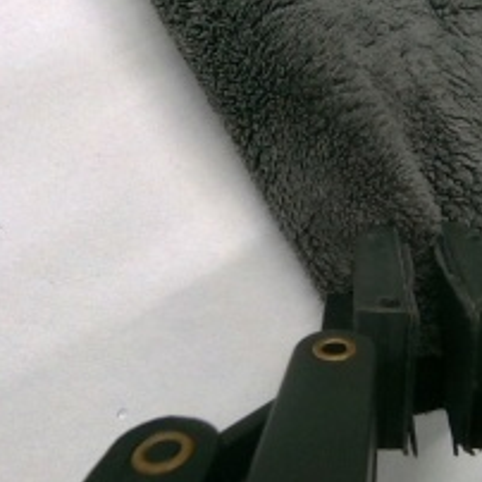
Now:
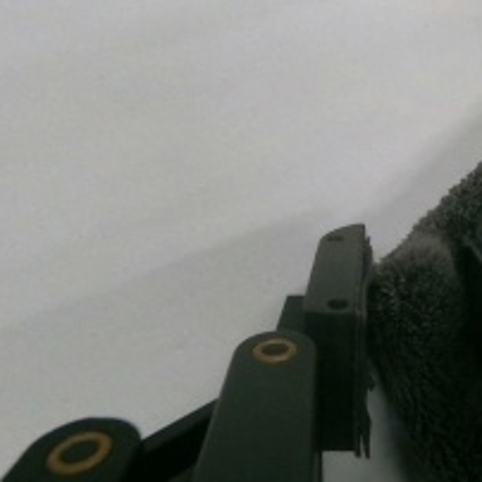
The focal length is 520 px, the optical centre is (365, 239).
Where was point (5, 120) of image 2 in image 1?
out of view
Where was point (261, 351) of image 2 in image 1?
on the gripper
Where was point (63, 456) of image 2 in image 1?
on the gripper
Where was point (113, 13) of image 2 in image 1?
out of view
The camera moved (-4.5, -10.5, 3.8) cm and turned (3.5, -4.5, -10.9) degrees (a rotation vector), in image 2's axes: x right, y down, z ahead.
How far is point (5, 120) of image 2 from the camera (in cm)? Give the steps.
Match in image 1: out of view, so can't triangulate
Depth by eye ≈ 11.4 cm
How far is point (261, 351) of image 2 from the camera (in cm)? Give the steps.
Match in image 1: it moves with the camera, so can't triangulate
Depth by eye ≈ 6.6 cm
